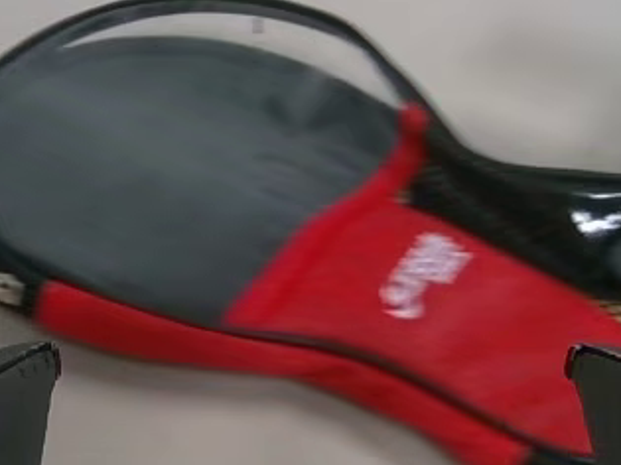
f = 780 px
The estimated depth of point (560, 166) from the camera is 308 millimeters.
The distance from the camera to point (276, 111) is 313 millimeters.
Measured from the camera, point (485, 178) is 279 millimeters away.
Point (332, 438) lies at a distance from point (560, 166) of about 148 millimeters.
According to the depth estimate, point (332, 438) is 224 millimeters from the camera.
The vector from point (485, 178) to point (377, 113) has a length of 56 millimeters.
